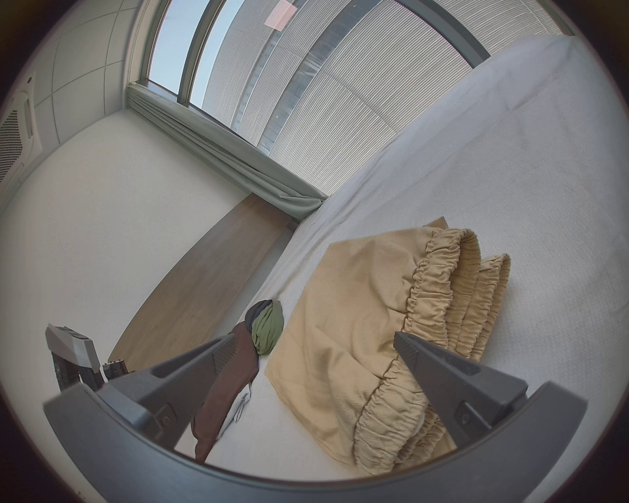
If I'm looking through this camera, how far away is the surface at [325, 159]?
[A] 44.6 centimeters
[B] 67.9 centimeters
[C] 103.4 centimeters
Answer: [C] 103.4 centimeters
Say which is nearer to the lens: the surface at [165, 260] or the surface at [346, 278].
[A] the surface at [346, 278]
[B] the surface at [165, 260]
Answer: [A] the surface at [346, 278]
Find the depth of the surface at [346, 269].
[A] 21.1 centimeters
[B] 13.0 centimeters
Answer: [A] 21.1 centimeters
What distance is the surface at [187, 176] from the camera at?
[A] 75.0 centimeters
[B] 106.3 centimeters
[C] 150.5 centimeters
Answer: [B] 106.3 centimeters
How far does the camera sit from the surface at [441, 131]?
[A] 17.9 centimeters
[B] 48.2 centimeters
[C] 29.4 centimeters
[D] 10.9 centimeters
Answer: [C] 29.4 centimeters
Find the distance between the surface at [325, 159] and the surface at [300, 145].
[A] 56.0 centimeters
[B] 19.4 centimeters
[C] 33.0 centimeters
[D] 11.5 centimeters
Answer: [B] 19.4 centimeters
